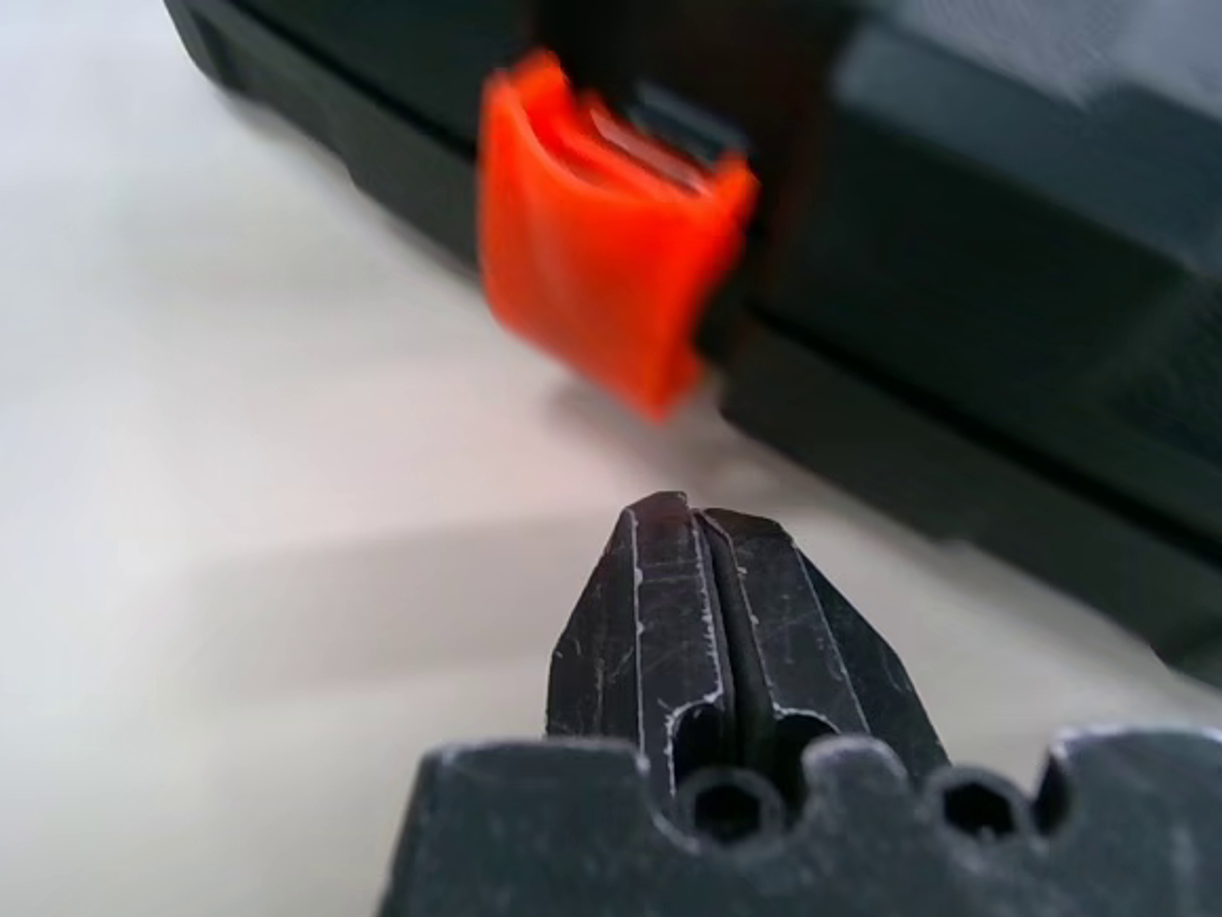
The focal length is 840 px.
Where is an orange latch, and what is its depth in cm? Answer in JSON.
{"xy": [601, 230], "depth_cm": 8.7}
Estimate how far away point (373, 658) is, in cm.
10.0
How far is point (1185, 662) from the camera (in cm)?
10.8
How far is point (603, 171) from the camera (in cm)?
9.0
